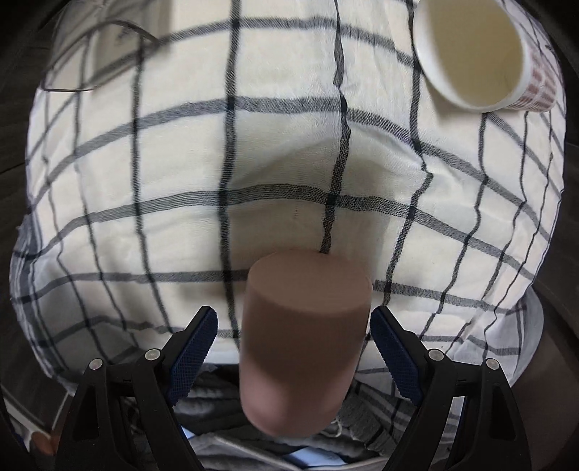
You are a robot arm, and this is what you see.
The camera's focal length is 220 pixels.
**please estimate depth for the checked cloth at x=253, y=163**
Roughly 10.3 cm.

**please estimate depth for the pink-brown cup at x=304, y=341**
Roughly 8.7 cm.

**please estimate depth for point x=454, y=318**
Roughly 15.1 cm.

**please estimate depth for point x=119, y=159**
Roughly 9.8 cm.

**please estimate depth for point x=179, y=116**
Roughly 9.1 cm.

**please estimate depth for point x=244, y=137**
Roughly 9.7 cm.

